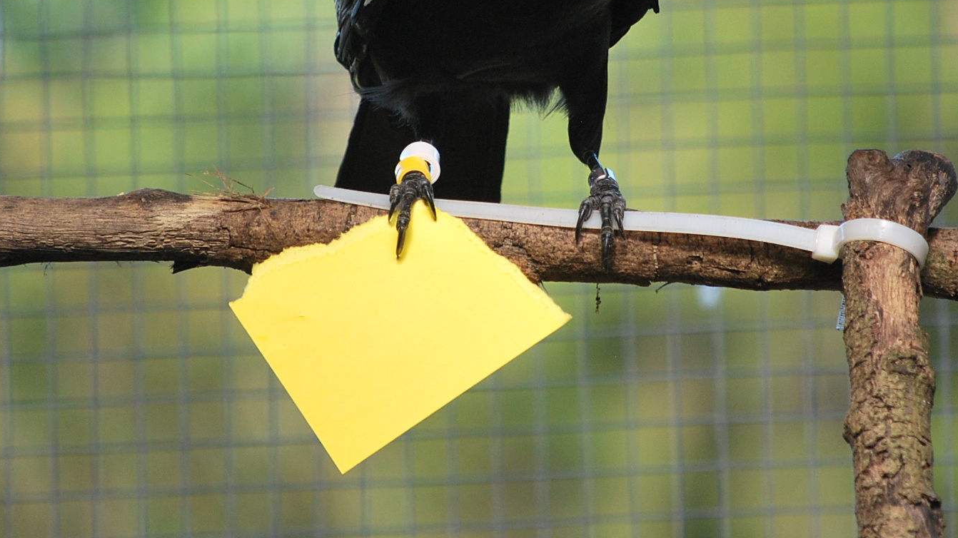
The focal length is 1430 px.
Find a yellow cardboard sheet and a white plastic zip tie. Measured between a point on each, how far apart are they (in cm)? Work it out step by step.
Yellow cardboard sheet: pixel (388, 325), depth ≈ 43.7 cm
White plastic zip tie: pixel (677, 222), depth ≈ 42.9 cm
Offset across the image ≈ 9.3 cm
Depth offset = 43.7 - 42.9 = 0.8 cm
Total distance = sqrt(offset across the image^2 + depth offset^2) = sqrt(9.3^2 + 0.8^2) = 9.3 cm
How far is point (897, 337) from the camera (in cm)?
38.4
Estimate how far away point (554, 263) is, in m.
0.458
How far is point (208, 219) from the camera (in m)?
0.464
